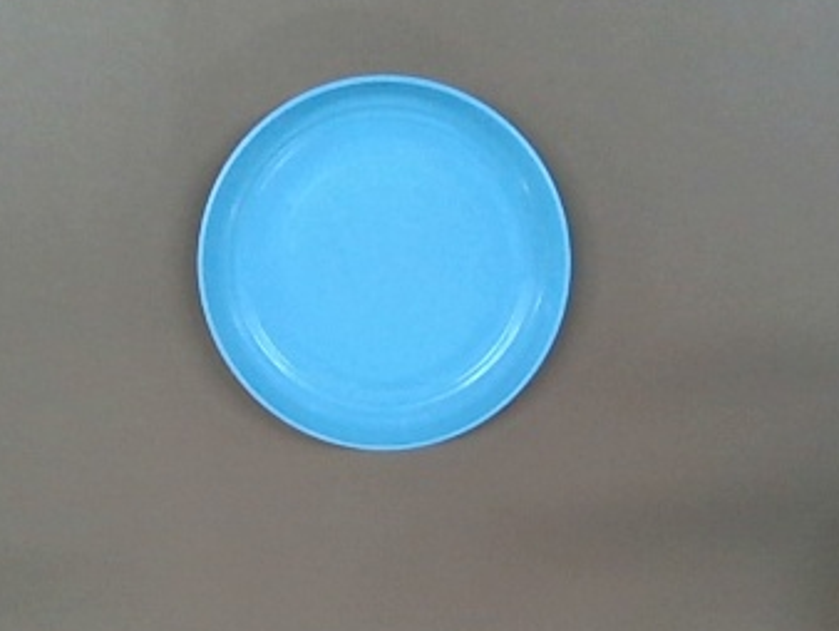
The blue plate — how wide is it in reality, in cm? Leave out the unit.
19.9
Tell me how far into the scene the blue plate sits, measured from the camera. Measure in cm. Leave out the unit.
52.5
